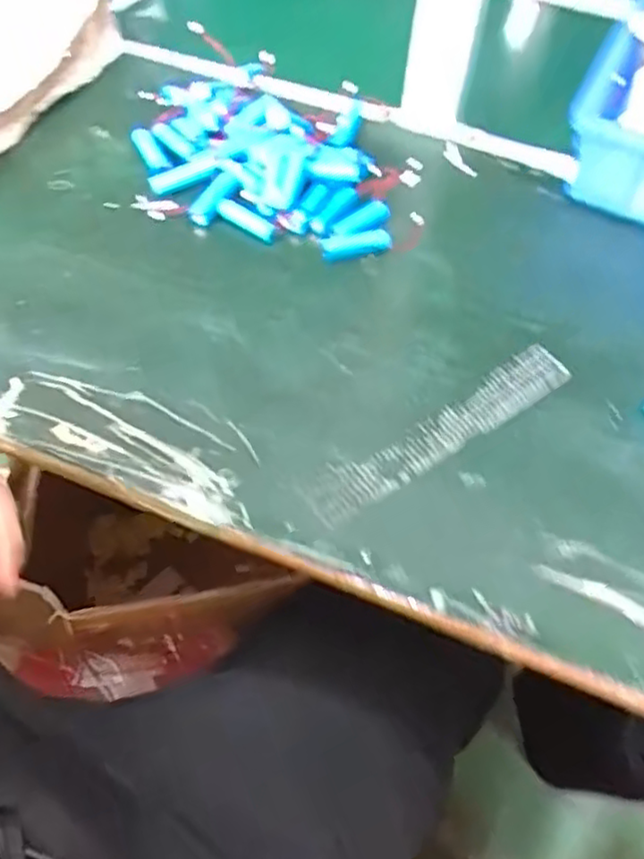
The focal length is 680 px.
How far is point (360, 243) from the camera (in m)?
0.51
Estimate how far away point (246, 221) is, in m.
0.52
